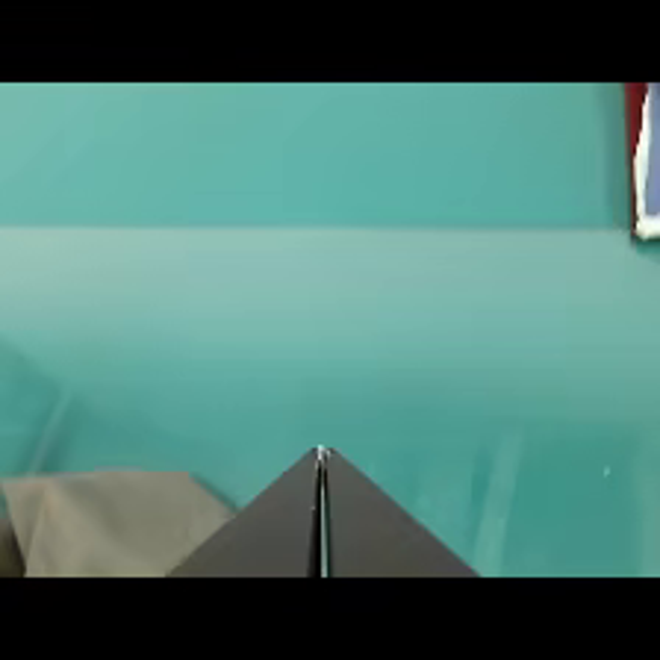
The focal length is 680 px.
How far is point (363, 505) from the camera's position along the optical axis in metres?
0.130

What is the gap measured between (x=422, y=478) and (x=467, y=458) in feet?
0.133

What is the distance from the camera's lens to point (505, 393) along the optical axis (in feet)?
1.909

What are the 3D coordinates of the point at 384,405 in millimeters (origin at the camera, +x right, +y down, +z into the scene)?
(87, 34, 596)

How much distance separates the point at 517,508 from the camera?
533mm

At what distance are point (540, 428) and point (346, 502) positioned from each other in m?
0.474

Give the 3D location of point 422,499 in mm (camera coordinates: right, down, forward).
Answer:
(111, 109, 552)

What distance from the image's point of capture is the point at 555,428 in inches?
22.01

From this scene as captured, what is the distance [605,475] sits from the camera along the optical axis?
53.2cm

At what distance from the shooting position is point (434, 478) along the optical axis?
22.00 inches

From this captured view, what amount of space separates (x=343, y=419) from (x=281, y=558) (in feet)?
1.606

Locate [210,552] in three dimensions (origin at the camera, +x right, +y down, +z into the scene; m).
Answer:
(-0.013, 0.031, 0.112)

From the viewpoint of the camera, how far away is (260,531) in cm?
11.9

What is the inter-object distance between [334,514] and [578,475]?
1.519ft

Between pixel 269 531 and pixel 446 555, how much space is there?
30 millimetres

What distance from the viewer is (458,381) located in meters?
0.595

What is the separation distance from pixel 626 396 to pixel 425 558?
1.703ft

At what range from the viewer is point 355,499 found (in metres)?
0.133
